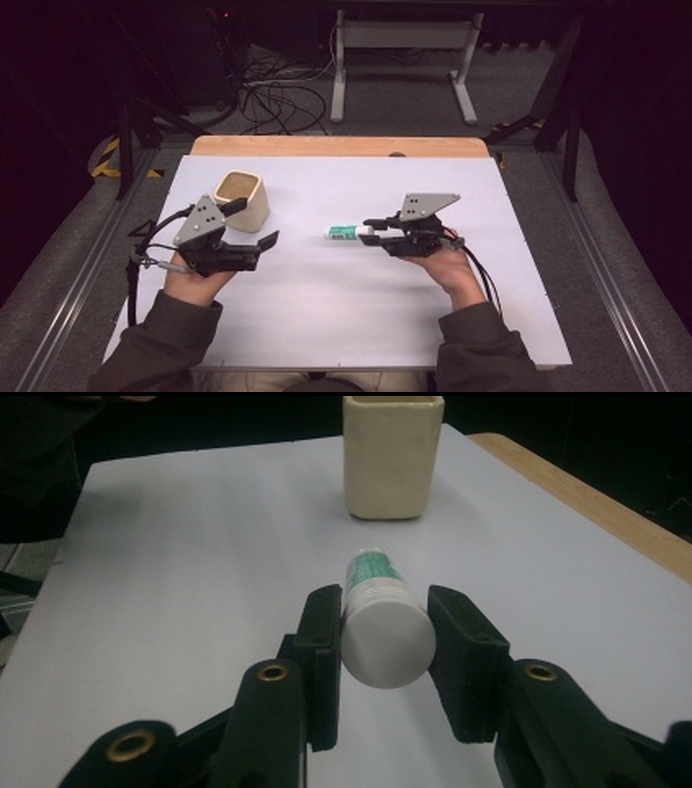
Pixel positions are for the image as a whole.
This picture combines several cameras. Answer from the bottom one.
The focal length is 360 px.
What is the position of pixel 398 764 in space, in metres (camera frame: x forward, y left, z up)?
(0.185, -0.028, -0.090)

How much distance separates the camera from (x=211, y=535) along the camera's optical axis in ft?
1.07

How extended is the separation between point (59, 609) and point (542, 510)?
1.458 ft

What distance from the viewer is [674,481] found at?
1328mm

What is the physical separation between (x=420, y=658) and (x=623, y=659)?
0.23 m

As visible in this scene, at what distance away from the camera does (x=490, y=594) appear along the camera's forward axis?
0.918ft

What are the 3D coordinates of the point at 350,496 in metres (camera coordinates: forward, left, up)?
(0.337, -0.005, 0.092)

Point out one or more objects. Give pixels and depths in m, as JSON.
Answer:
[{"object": "stick", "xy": [383, 623], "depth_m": 0.082}]

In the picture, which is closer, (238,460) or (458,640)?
(458,640)

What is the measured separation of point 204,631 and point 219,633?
0.01 metres

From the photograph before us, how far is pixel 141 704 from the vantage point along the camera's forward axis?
0.670 feet

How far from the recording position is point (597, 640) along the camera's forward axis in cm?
24.8

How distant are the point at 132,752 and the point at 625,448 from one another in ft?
5.63

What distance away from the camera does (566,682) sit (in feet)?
0.21

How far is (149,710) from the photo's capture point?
0.20 meters

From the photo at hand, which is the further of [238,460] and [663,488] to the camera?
[663,488]

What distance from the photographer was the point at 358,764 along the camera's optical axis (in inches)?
7.24

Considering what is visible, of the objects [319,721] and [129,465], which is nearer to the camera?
[319,721]
